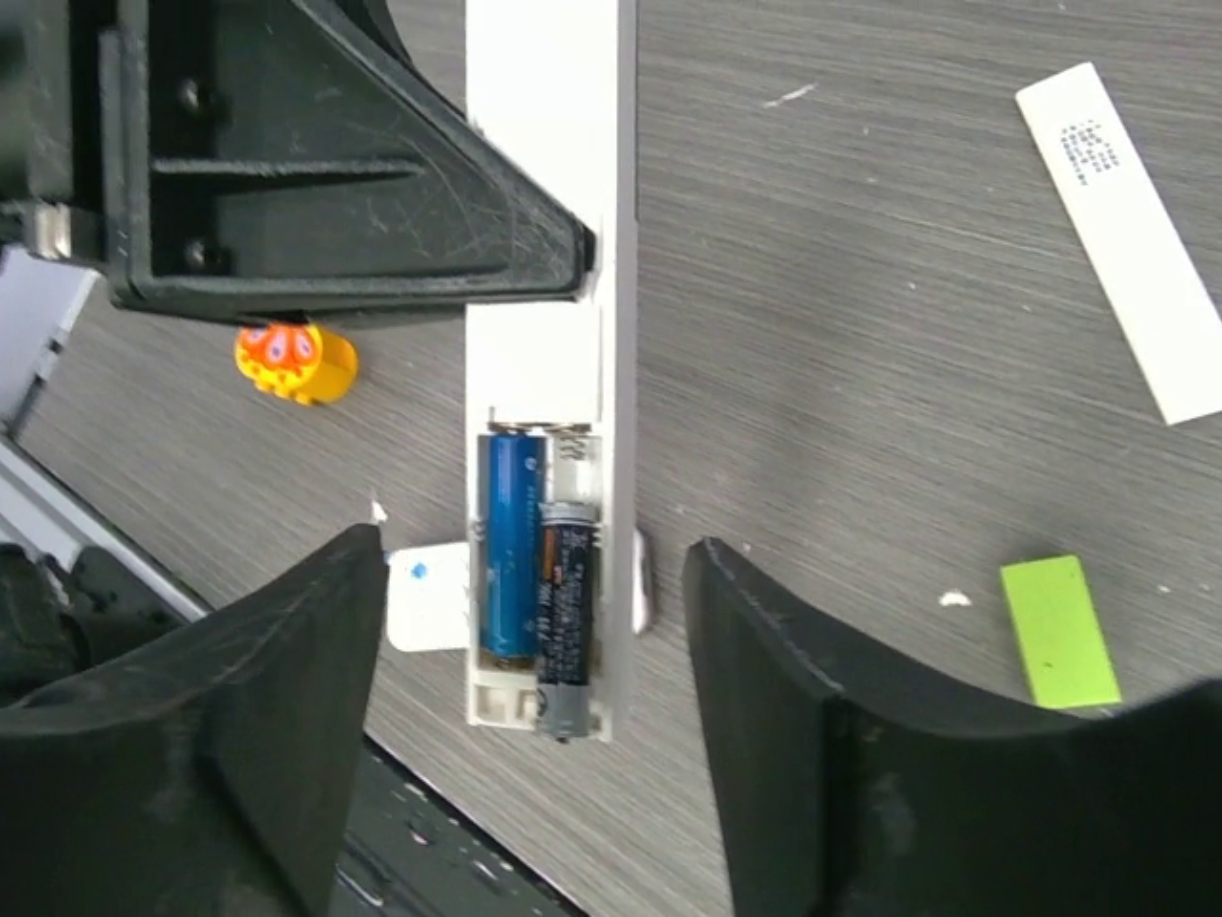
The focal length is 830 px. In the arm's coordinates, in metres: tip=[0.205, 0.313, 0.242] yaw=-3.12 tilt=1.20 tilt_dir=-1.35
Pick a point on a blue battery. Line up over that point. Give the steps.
Blue battery: pixel (512, 449)
Going straight down, the gripper lands at: (545, 558)
Gap right in the image ≈ -0.004 m
Gap up in the image ≈ 0.019 m
Image right, in the arm's axes = (cos(yaw), sin(yaw)) = (cos(-3.12), sin(-3.12)) = (-1.000, -0.022)
Image up, in the arm's axes = (-sin(yaw), cos(yaw)) = (0.022, -1.000)
Move = gap right × image right + gap up × image up = -0.004 × (-1.000, -0.022) + 0.019 × (0.022, -1.000) = (0.004, -0.019) m
Goal = tip + move = (0.205, 0.313) + (0.004, -0.019) = (0.209, 0.294) m
Length of the move = √(0.004² + (-0.019)²) = 0.019 m
Already lined up (within 0.02 m)? 0.019 < 0.02, so yes
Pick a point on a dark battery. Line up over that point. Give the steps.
Dark battery: pixel (564, 516)
Going straight down, the gripper lands at: (545, 558)
Gap right in the image ≈ 0.004 m
Gap up in the image ≈ 0.007 m
Image right, in the arm's axes = (cos(yaw), sin(yaw)) = (cos(-3.12), sin(-3.12)) = (-1.000, -0.022)
Image up, in the arm's axes = (-sin(yaw), cos(yaw)) = (0.022, -1.000)
Move = gap right × image right + gap up × image up = 0.004 × (-1.000, -0.022) + 0.007 × (0.022, -1.000) = (-0.004, -0.007) m
Goal = tip + move = (0.205, 0.313) + (-0.004, -0.007) = (0.201, 0.306) m
Length of the move = √((-0.004)² + (-0.007)²) = 0.008 m
Already lined up (within 0.02 m)? 0.008 < 0.02, so yes
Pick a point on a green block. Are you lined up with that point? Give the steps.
Green block: pixel (1070, 673)
Going straight down, the gripper lands at: (545, 558)
Gap right in the image ≈ 0.097 m
Gap up in the image ≈ -0.017 m
Image right, in the arm's axes = (cos(yaw), sin(yaw)) = (cos(-3.12), sin(-3.12)) = (-1.000, -0.022)
Image up, in the arm's axes = (-sin(yaw), cos(yaw)) = (0.022, -1.000)
Move = gap right × image right + gap up × image up = 0.097 × (-1.000, -0.022) + (-0.017) × (0.022, -1.000) = (-0.097, 0.015) m
Goal = tip + move = (0.205, 0.313) + (-0.097, 0.015) = (0.108, 0.328) m
Length of the move = √((-0.097)² + 0.015²) = 0.098 m
Lined up (within 0.02 m)? 0.098 ≥ 0.02, so no
